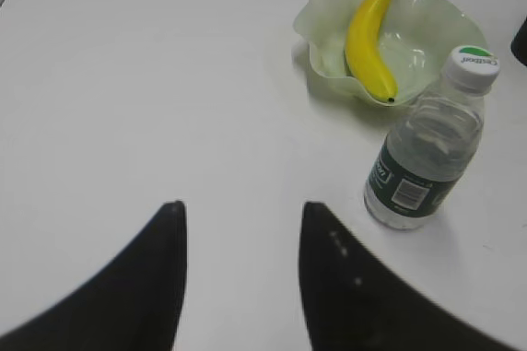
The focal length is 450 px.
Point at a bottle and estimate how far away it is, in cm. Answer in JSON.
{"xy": [423, 153], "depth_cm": 32.9}
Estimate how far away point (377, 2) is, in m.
0.551
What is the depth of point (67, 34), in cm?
56.8
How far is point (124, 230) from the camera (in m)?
0.388
